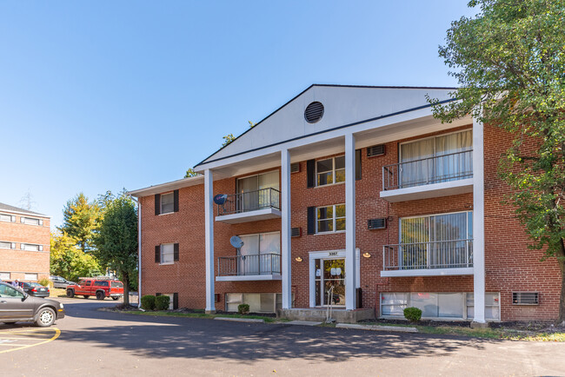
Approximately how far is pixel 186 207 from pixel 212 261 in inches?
172

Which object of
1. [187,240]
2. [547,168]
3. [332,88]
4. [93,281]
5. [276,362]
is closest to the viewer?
[276,362]

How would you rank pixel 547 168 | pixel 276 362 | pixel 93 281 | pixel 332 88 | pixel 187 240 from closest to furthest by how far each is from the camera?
pixel 276 362
pixel 547 168
pixel 332 88
pixel 187 240
pixel 93 281

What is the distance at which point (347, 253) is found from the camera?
1577cm

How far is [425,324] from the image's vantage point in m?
14.2

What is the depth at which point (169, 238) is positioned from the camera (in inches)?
934

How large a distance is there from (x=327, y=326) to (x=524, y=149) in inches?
326

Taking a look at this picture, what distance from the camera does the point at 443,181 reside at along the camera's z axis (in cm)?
1587

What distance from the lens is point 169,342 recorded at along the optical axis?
11.1m

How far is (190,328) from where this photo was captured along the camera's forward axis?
559 inches

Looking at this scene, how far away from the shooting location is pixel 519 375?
7461 millimetres

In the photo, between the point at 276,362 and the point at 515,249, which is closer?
the point at 276,362

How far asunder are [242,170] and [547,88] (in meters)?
13.3

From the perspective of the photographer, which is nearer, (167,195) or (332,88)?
(332,88)

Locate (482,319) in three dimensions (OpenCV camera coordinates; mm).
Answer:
(5662, 3697, 12922)

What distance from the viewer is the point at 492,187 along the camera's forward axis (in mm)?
14469

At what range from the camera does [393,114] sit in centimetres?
1551

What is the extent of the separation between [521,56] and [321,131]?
7472mm

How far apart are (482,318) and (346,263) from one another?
4.61 m

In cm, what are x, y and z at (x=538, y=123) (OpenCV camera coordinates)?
(659, -167, 1177)

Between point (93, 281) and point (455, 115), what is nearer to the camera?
point (455, 115)

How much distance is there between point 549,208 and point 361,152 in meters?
7.57

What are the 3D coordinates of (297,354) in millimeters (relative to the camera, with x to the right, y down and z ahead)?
(312, 3413, 9375)
